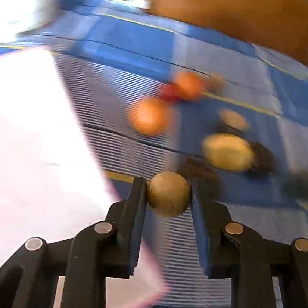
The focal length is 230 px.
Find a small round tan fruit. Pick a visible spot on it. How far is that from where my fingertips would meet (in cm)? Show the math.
Where the fingertips would meet: at (166, 183), depth: about 13.1 cm
Small round tan fruit: at (168, 193), depth: about 10.3 cm
Ahead = object depth - fingertip depth = 10.3 - 13.1 = -2.8 cm
Right of the fingertips: about 0.1 cm
Down from the fingertips: about -0.2 cm
Distance = sqrt(ahead^2 + right^2 + down^2) = sqrt((-2.8)^2 + 0.1^2 + (-0.2)^2) = 2.8 cm
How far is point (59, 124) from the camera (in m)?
0.219
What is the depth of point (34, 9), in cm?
28.4
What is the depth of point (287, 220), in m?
0.218
